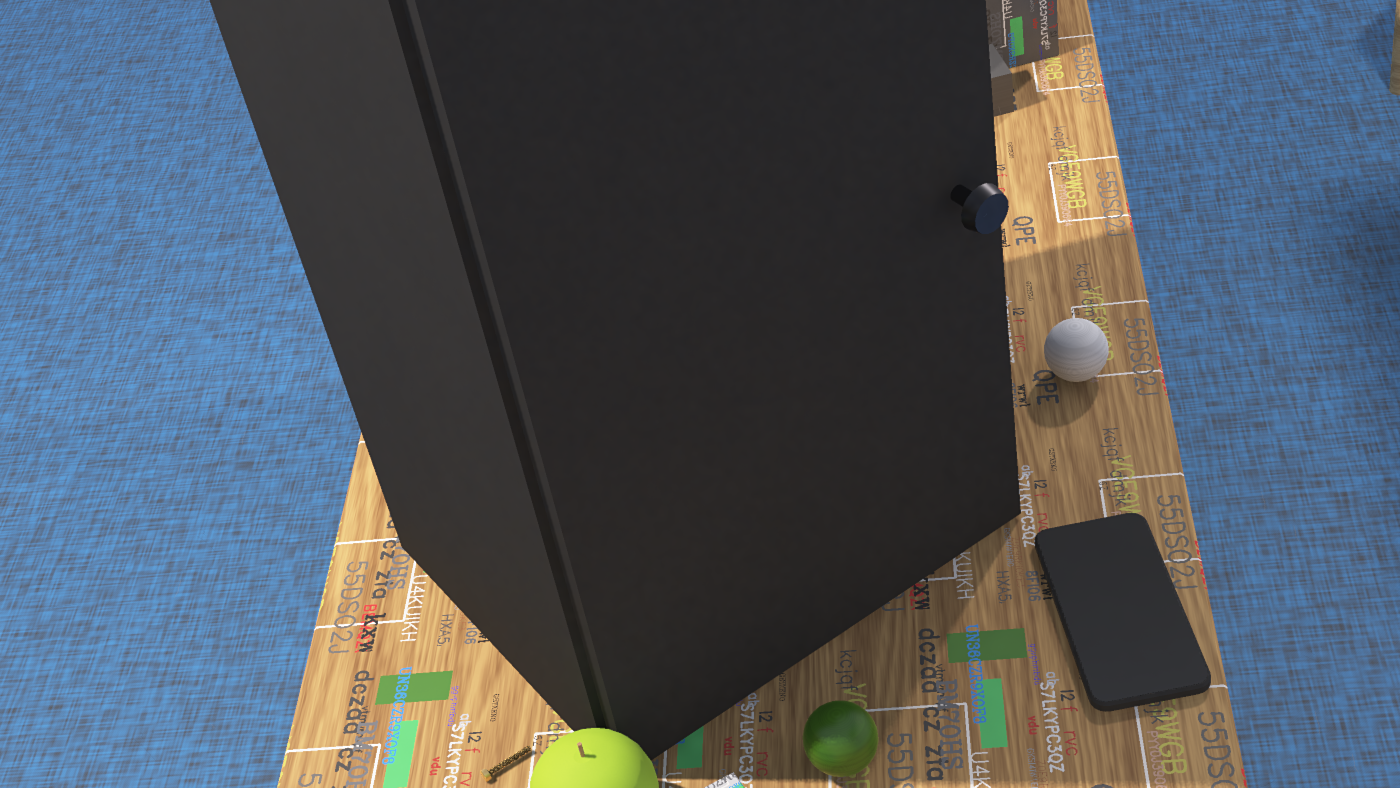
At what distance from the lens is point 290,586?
2.467 metres

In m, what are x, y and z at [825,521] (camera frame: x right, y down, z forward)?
(0.072, 0.074, 1.182)

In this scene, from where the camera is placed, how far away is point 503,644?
1.260 meters

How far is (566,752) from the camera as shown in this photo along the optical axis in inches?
44.27

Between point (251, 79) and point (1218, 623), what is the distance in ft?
4.680

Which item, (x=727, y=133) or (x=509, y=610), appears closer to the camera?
(x=727, y=133)

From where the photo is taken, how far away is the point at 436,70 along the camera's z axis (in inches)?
34.41

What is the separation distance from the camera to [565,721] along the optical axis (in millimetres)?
1225

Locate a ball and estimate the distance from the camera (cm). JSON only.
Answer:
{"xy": [1076, 349], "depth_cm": 135.6}

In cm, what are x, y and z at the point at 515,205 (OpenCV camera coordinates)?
(-8.4, -8.6, 93.5)

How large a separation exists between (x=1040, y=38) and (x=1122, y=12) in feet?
5.064

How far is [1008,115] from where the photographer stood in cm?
163.2

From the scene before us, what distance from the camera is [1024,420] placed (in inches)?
53.71

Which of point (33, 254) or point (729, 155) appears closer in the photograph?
point (729, 155)

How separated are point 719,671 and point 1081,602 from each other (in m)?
0.223

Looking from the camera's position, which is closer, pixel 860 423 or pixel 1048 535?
pixel 860 423

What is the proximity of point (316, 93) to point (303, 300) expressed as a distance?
1.924m

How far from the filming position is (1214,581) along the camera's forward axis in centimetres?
225.1

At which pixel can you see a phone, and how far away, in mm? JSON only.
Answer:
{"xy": [1121, 613], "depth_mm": 1215}
